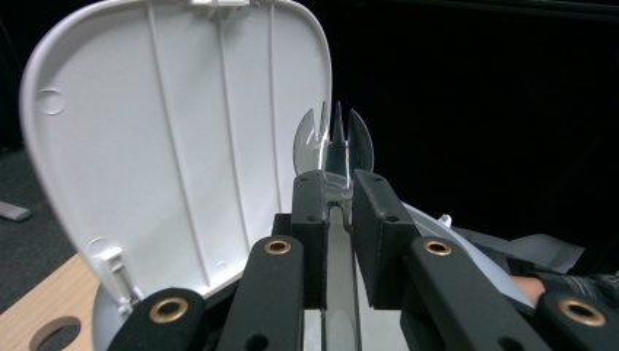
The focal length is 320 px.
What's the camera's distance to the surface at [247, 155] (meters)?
It's roughly 0.18 meters from the lens.

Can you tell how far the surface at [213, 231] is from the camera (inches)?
Roughly 7 inches from the viewpoint.

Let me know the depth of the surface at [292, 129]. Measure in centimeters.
Looks like 21 centimeters.

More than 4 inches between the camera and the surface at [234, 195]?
Yep

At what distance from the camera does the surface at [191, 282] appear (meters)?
Maybe 0.18 meters.

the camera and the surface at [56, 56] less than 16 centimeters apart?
Yep

